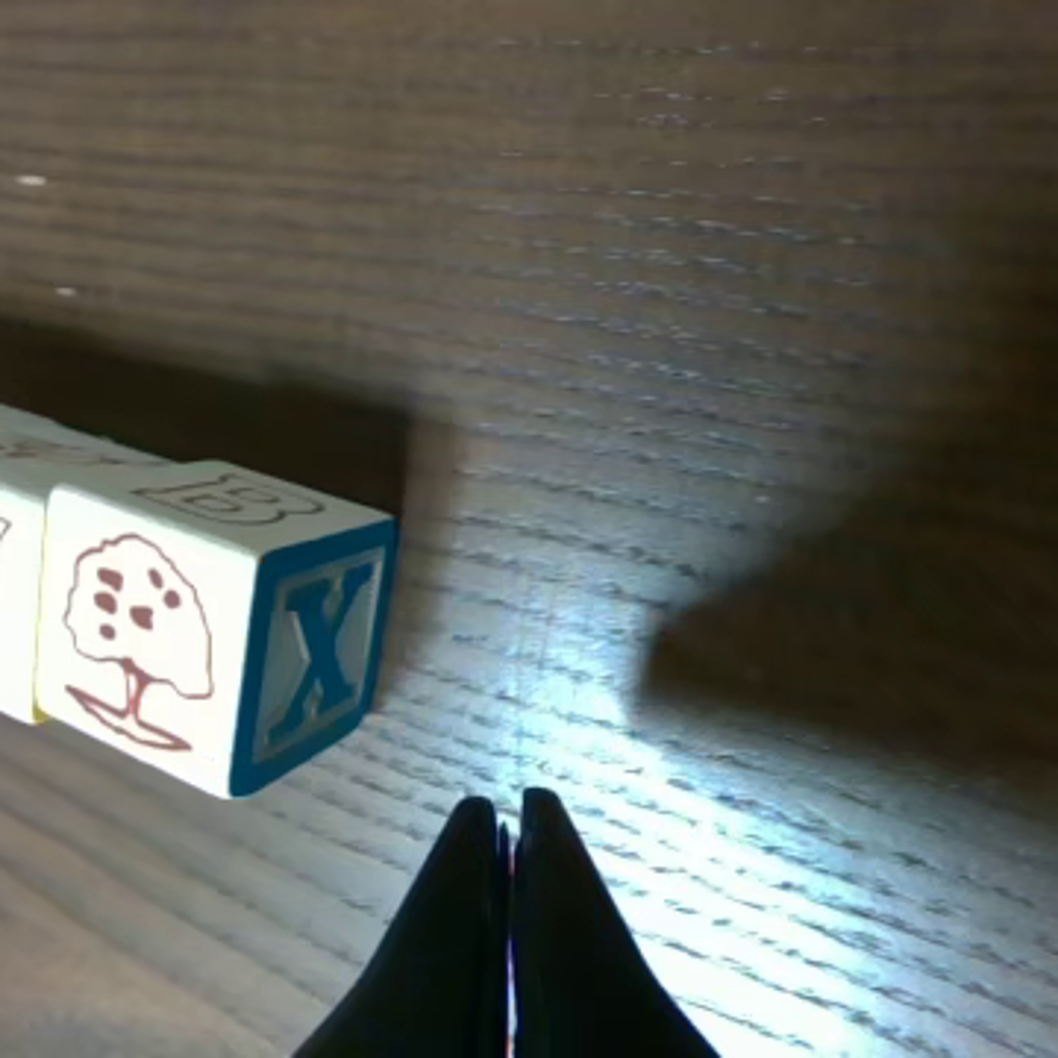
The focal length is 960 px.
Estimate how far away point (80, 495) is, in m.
0.108
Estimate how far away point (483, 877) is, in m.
0.075
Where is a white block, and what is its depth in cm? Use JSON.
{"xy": [216, 568], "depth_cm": 10.1}
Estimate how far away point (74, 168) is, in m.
0.139
